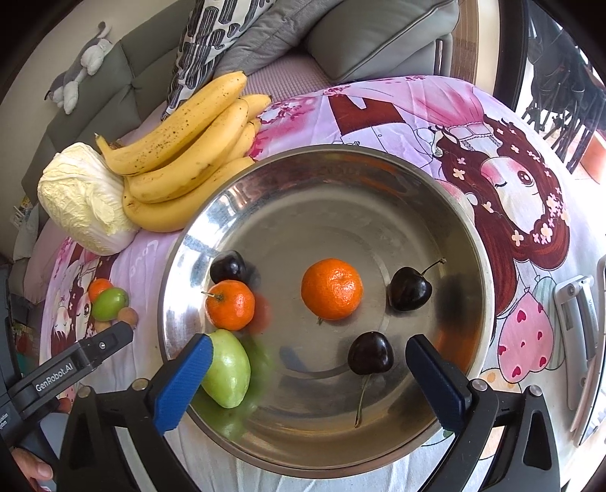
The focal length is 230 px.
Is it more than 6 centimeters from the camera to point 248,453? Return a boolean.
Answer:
true
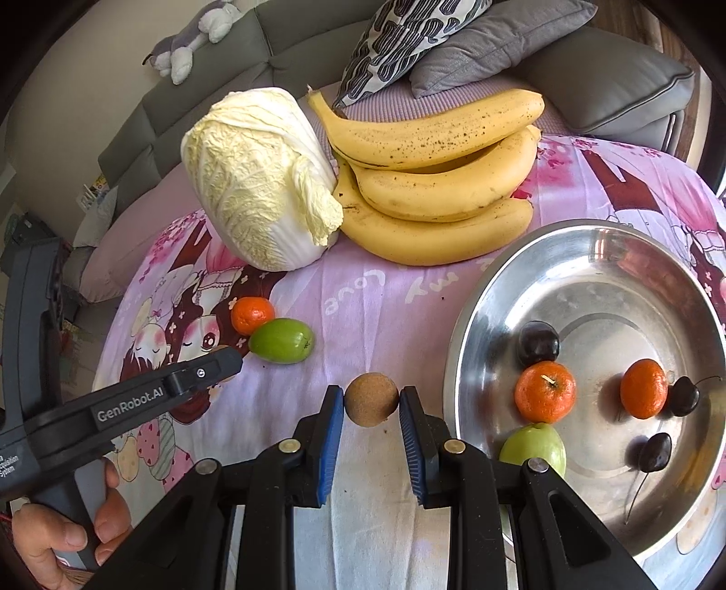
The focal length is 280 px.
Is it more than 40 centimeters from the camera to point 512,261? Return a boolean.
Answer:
false
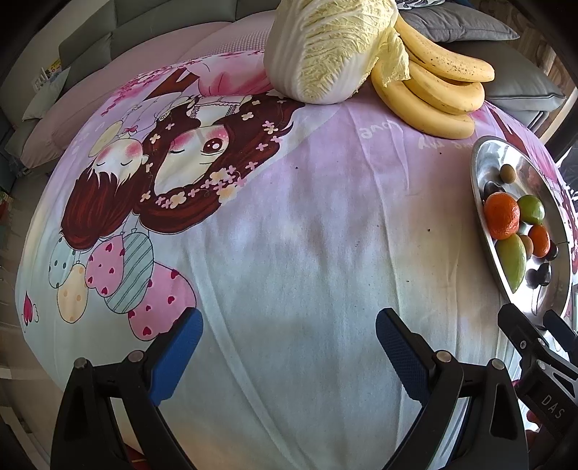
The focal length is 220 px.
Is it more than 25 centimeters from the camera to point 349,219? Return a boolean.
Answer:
false
